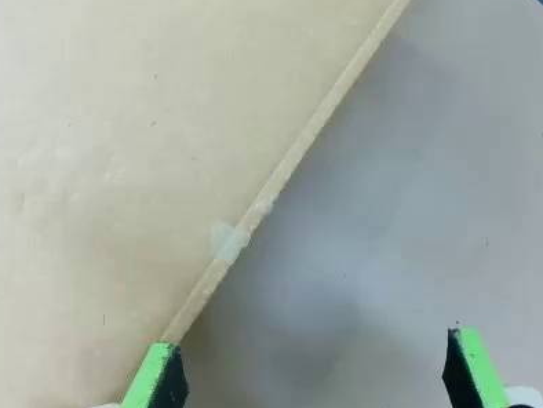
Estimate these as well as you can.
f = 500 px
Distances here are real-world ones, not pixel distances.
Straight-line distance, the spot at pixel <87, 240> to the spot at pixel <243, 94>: 6.4 cm.
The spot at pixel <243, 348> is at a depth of 25.1 cm.
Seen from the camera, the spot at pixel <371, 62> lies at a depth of 28.2 cm.
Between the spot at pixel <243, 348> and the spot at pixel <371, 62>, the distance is 17.6 cm.
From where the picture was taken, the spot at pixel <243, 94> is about 15.3 cm away.
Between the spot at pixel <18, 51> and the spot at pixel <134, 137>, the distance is 4.3 cm.
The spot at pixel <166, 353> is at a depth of 13.6 cm.
